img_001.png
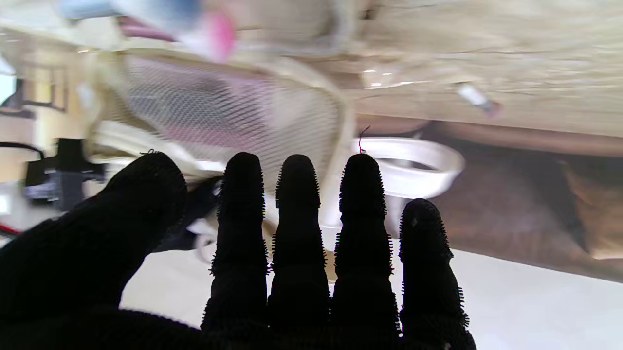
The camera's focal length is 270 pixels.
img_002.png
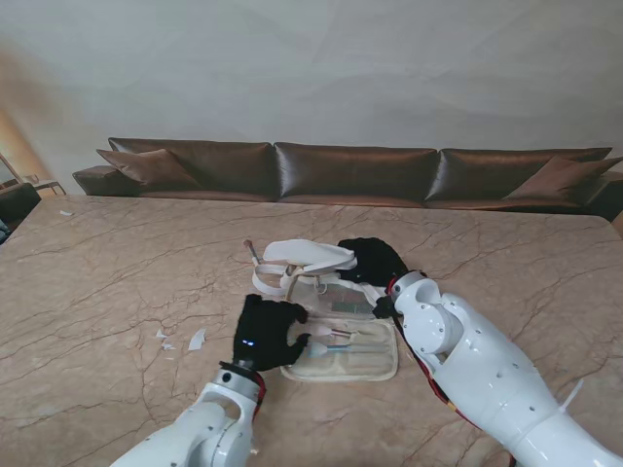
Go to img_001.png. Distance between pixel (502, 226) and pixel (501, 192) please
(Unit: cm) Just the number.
5.5
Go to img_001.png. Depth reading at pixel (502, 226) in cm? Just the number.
43.5
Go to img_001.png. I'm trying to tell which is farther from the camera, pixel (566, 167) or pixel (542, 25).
pixel (566, 167)
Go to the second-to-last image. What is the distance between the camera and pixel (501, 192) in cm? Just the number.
43.9
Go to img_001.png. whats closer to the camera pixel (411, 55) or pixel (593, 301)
pixel (411, 55)
